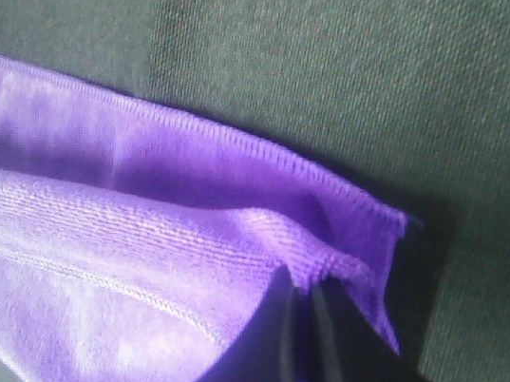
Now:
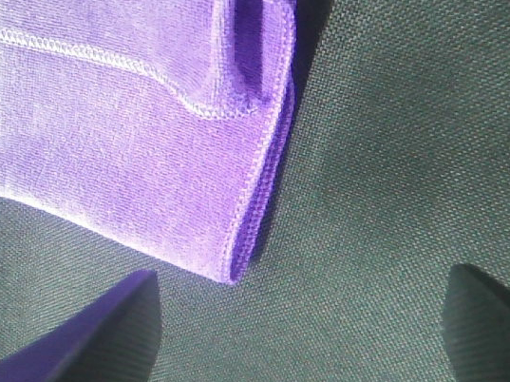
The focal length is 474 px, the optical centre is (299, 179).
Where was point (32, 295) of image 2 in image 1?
out of view
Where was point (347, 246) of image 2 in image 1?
out of view
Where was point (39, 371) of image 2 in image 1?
on the gripper
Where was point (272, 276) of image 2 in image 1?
out of view
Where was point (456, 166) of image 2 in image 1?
out of view
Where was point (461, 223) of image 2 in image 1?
out of view
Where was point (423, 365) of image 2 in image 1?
out of view
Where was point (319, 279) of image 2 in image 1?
out of view
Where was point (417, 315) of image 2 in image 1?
out of view
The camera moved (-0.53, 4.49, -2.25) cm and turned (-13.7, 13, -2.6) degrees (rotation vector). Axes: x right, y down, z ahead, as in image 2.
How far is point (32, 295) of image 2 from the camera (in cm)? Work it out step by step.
In image 1: out of view, so can't triangulate
Depth: about 24.8 cm
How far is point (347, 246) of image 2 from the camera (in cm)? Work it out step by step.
In image 1: out of view, so can't triangulate
Depth: about 19.6 cm
